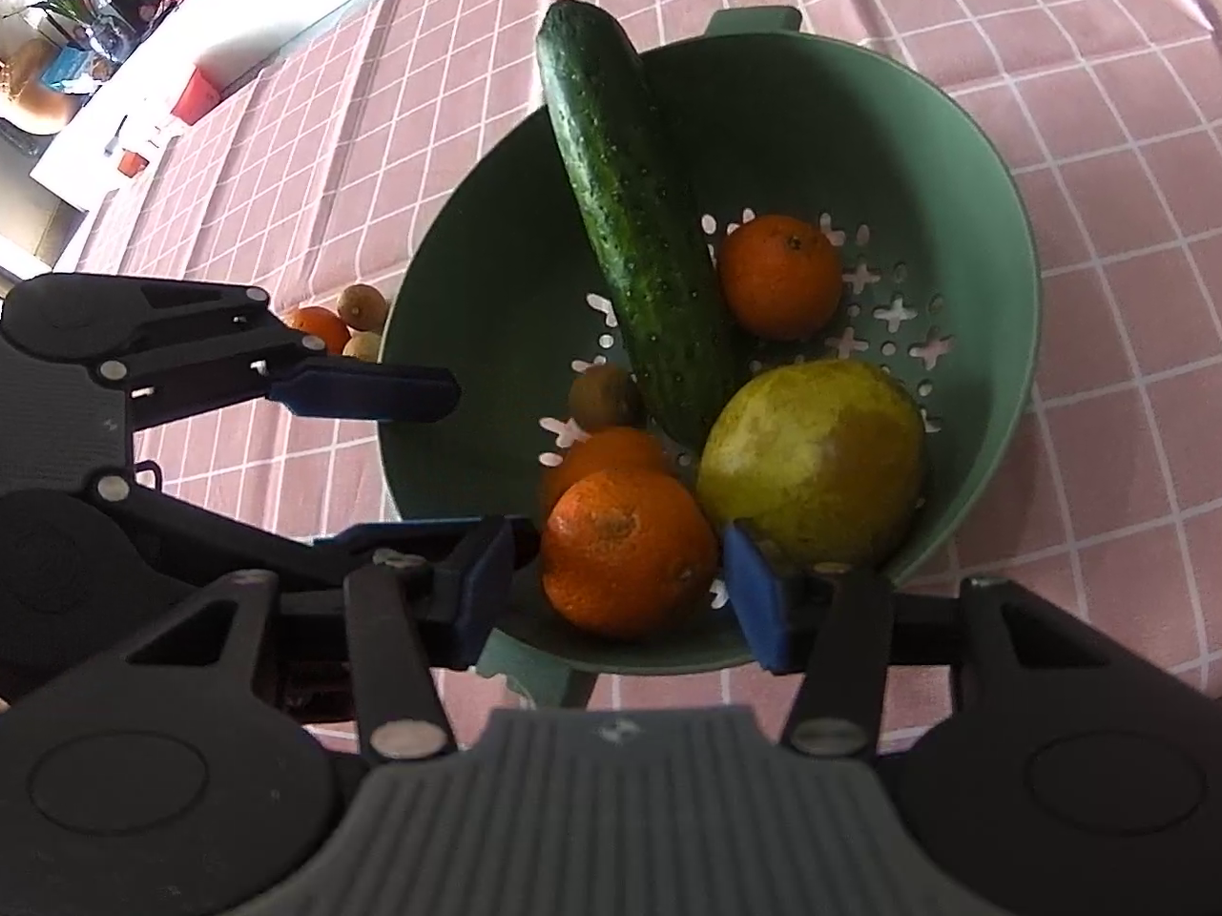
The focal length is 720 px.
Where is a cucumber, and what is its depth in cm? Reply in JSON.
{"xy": [633, 196], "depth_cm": 21.7}
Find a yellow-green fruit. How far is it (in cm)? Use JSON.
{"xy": [814, 454], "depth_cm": 17.2}
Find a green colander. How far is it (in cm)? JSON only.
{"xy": [814, 127], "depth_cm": 23.0}
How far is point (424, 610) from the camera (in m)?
0.09
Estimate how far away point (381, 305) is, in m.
0.35
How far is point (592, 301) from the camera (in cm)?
28.9
